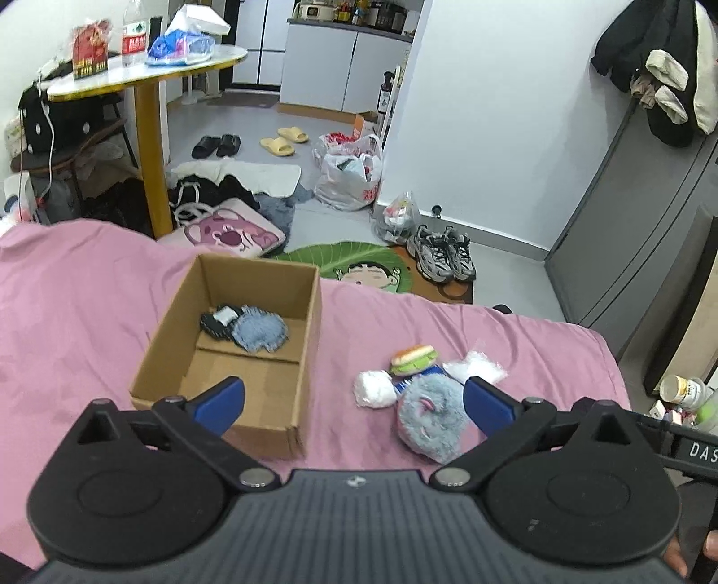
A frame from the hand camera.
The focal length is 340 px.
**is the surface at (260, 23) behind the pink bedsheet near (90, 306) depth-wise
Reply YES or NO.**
YES.

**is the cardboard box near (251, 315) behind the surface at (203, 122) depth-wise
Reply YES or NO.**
NO.

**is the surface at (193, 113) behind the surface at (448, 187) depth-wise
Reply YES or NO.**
YES.

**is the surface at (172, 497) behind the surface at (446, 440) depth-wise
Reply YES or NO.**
NO.

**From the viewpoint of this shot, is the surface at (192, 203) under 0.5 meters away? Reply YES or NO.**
NO.

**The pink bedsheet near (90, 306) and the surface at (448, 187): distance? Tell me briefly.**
Roughly 1.326 meters.

